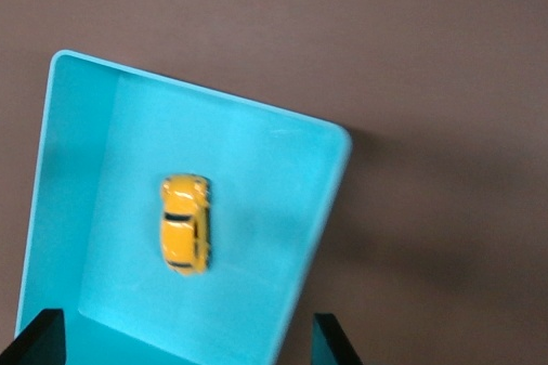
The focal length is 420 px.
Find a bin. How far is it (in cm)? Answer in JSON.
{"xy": [299, 272], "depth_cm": 32.8}
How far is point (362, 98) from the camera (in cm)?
37.8
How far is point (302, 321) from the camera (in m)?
0.440
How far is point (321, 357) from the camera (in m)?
0.137
